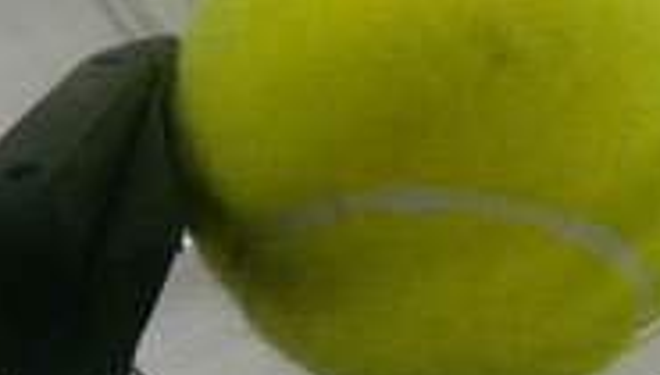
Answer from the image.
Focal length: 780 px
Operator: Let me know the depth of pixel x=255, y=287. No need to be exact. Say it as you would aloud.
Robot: ten centimetres
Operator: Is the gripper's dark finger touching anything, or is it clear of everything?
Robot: The dark finger appears to be pressed against the left side of the ball.
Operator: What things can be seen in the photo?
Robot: A tennis ball, a dark gripper finger and a pale grey background.
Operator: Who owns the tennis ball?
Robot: Can't tell from the photo.
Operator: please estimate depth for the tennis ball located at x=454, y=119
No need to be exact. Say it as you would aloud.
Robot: eight centimetres
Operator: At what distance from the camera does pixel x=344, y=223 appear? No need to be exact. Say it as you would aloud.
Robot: nine centimetres
